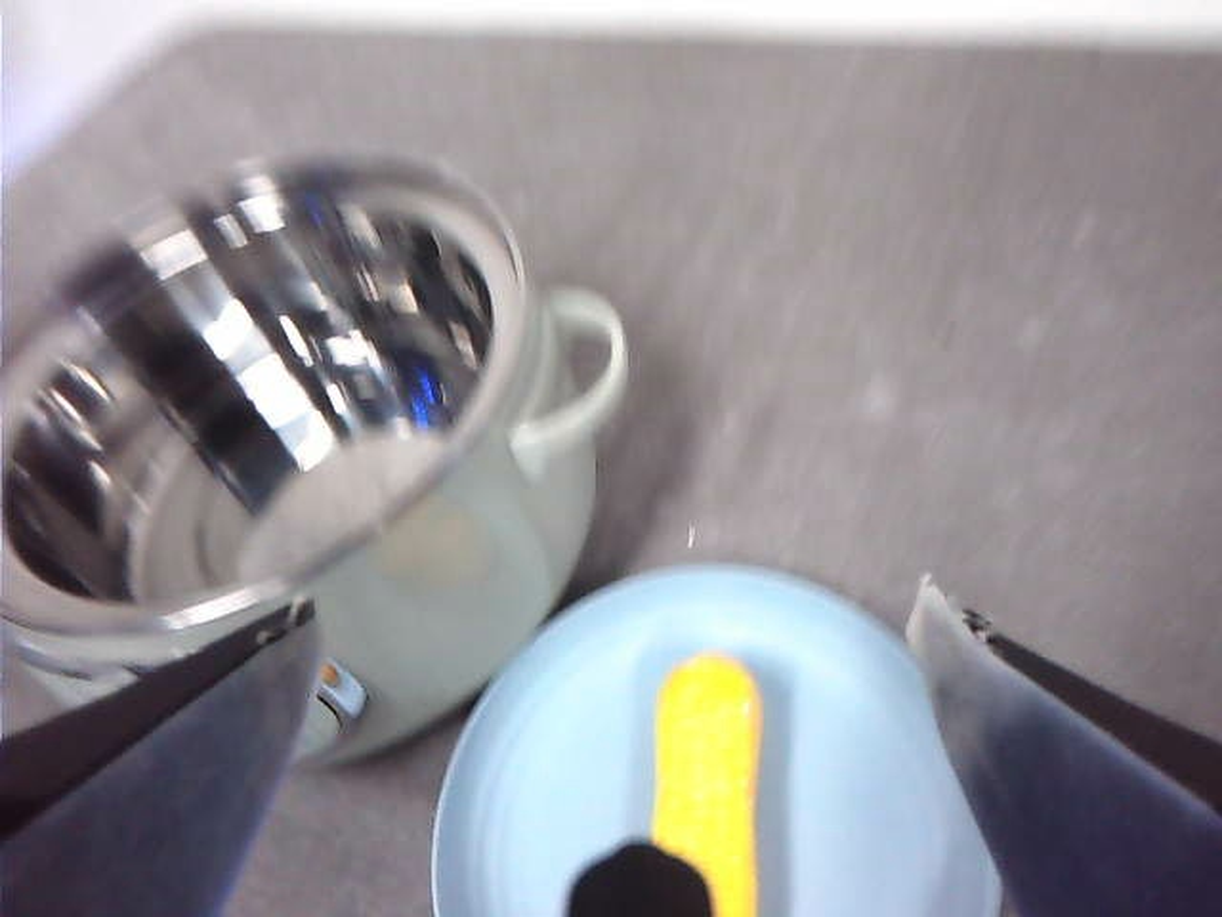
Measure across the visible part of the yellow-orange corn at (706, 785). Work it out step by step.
Physical size ≈ 7.8 cm
Endpoints: (705, 879), (709, 654)
Apparent size = sqrt((709 - 705)^2 + (879 - 654)^2) = 225 px
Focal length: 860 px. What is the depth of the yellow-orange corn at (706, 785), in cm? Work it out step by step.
Distance from the camera = focal length * physical size / apparent size = 860 * 7.8 / 225 = 29.8 cm
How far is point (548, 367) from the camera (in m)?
0.332
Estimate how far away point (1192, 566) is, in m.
0.358
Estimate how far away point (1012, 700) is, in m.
0.106
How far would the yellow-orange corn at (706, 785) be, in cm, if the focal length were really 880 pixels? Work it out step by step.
Distance from the camera = focal length * physical size / apparent size = 880 * 7.8 / 225 = 30.5 cm
